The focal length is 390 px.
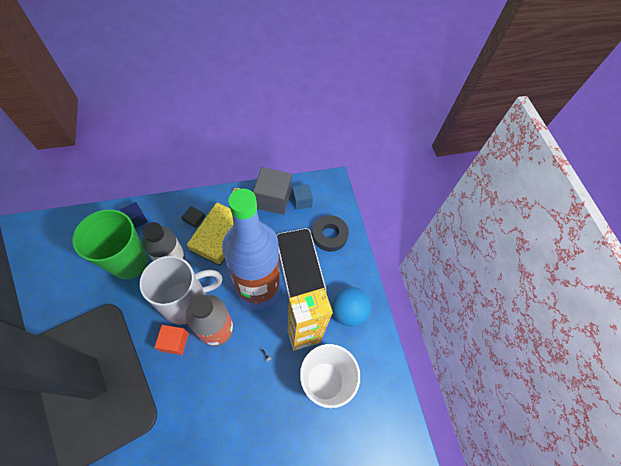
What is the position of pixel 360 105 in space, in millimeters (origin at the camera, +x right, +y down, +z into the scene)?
(254, -647, 1954)

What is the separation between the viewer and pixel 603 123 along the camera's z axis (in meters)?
2.000

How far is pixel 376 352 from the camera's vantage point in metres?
0.653

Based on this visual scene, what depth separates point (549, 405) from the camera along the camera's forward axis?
81.9cm

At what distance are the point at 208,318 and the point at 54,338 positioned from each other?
0.939 ft

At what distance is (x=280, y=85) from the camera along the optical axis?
1.981m

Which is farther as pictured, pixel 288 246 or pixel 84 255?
pixel 288 246

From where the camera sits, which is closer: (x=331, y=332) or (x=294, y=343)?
(x=294, y=343)

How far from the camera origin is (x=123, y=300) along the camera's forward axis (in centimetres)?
66.7

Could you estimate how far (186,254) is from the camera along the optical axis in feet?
2.339

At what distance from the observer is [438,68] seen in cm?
211.4

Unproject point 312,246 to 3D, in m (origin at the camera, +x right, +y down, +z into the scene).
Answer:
(0.004, 0.026, 0.727)

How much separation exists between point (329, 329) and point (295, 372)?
91 mm

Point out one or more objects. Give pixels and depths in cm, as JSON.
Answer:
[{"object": "sponge", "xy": [212, 234], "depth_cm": 70.1}, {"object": "cup", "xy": [109, 241], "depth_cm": 67.0}, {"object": "bottle", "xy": [209, 320], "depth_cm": 54.4}]

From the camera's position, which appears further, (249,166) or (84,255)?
(249,166)

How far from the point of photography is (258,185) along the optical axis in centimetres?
72.0

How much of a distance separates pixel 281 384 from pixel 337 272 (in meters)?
0.217

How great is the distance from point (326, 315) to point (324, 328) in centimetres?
7.8
